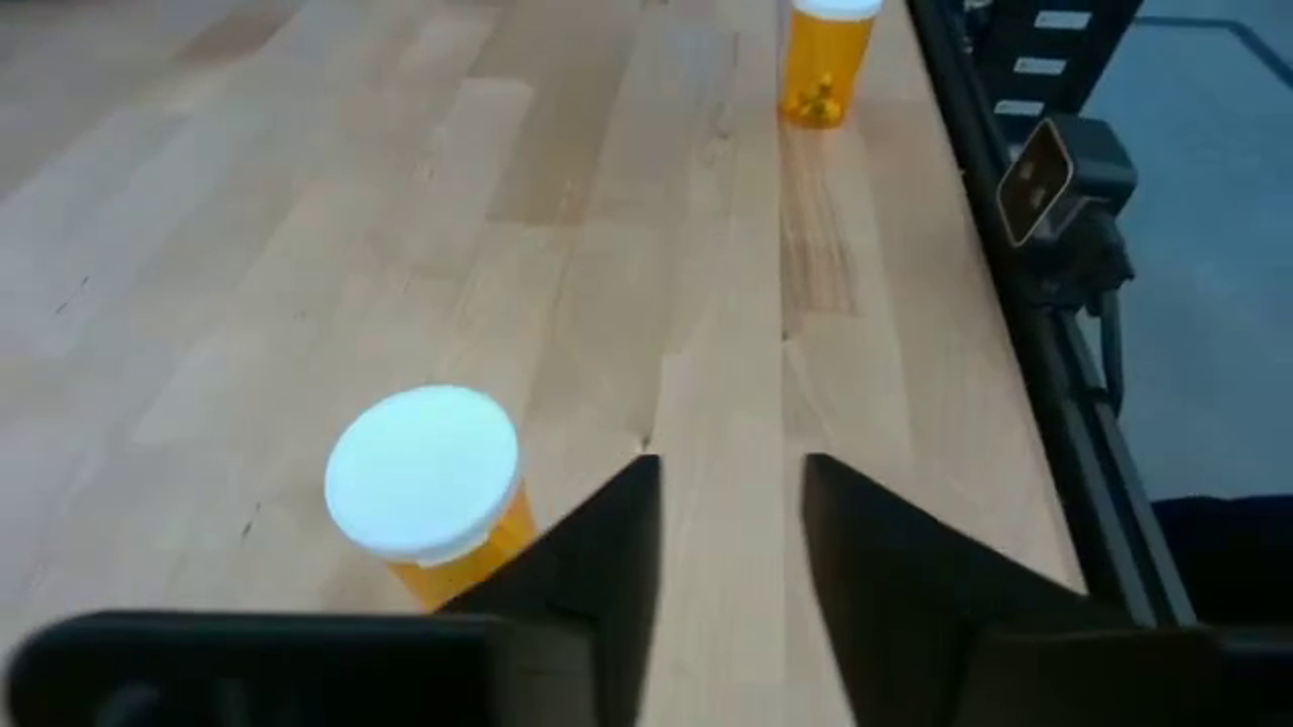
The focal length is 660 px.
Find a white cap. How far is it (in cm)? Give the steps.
Pixel: (421, 481)
Endpoints: (326, 475), (516, 475)
Span in the image = 516 - 326 = 190 px
Physical span ~ 4.4 cm
Distance = focal length * physical span / span in the image = 660 * 4.4 / 190 = 15.3 cm
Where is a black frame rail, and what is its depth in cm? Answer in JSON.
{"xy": [1021, 303], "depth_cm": 28.0}
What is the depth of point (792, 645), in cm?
19.3
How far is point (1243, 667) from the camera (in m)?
0.034
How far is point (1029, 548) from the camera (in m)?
0.213
